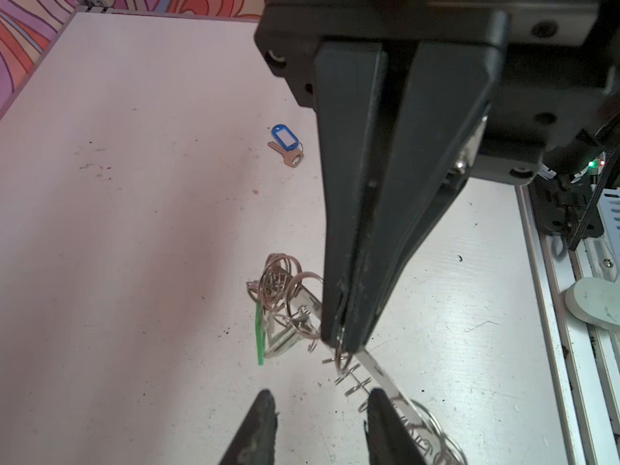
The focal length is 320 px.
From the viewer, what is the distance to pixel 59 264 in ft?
1.225

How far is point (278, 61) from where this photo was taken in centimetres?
11.0

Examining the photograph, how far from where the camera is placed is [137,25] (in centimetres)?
55.7

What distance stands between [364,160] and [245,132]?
0.388 meters

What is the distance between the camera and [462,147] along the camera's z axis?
0.079m

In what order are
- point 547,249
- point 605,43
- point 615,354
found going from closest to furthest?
1. point 605,43
2. point 615,354
3. point 547,249

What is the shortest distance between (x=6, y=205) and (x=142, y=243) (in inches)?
7.32

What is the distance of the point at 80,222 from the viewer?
1.296 ft

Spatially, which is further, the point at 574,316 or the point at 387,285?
the point at 574,316

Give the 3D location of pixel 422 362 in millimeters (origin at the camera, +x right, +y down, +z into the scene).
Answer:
(111, 117, 313)

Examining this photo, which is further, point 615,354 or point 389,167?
point 615,354

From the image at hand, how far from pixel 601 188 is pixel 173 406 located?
489 mm

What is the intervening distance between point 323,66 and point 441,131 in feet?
0.120

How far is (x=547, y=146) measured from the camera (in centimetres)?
10.9

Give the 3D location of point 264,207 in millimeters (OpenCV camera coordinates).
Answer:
(-53, -29, 394)

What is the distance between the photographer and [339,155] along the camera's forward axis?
0.088m

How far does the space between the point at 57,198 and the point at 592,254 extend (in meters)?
0.633

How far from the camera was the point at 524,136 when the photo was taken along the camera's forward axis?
0.109 metres

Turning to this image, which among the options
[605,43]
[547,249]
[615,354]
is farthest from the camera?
[547,249]

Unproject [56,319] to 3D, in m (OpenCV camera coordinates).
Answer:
(-0.261, 0.083, 0.347)

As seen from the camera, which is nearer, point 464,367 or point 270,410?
point 270,410

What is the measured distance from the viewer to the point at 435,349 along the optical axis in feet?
1.044

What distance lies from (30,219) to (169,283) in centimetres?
19.9
